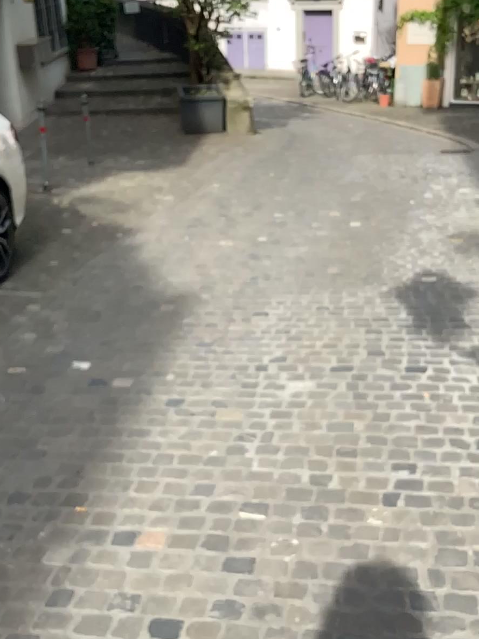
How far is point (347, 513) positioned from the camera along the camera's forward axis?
2.82m

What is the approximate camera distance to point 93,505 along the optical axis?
2939 mm

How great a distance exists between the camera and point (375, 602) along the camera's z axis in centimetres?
238

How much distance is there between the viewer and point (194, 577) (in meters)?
2.53

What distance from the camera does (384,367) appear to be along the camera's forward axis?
13.0 ft

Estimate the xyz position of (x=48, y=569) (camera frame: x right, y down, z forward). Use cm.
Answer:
(-56, 74, 259)

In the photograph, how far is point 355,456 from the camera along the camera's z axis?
10.4 feet

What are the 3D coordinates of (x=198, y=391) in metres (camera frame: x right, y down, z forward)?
(-0.18, 0.32, 3.82)

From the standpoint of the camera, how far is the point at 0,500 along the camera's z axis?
118 inches

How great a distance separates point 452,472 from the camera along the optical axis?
9.94 feet

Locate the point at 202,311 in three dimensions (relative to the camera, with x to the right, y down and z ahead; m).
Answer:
(-0.21, -0.05, 4.90)

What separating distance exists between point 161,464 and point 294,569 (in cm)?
82

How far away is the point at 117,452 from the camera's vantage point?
10.8 ft
